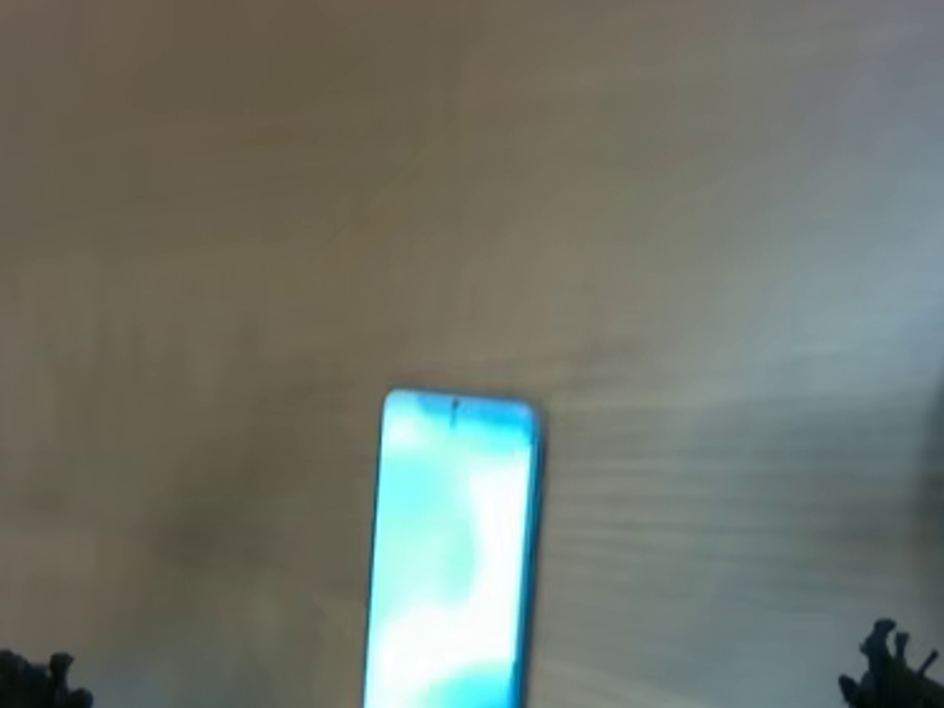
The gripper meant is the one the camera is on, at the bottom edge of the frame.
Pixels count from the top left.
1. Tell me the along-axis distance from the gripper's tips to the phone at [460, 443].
23.6 cm forward.
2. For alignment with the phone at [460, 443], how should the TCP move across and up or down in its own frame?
0.2 cm left, 8.8 cm down.
